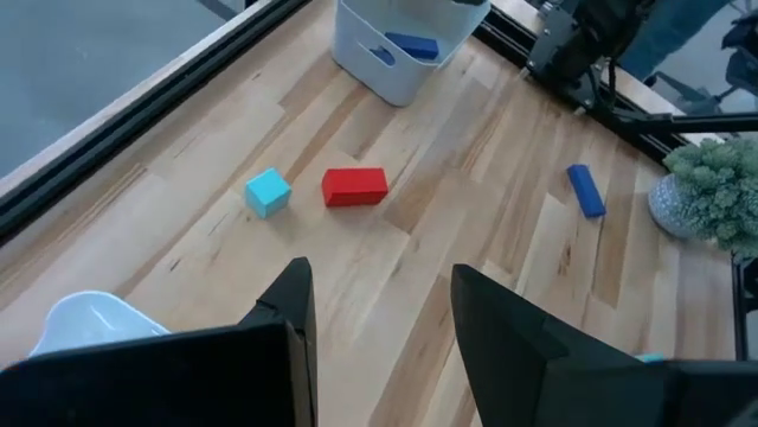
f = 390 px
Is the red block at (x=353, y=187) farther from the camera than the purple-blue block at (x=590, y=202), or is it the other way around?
The purple-blue block.
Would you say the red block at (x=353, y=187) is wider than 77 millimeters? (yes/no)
No.
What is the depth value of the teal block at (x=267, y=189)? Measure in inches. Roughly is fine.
14 inches, roughly.
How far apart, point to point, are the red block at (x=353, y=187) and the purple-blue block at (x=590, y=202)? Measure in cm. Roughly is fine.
Best guess: 33 centimeters.
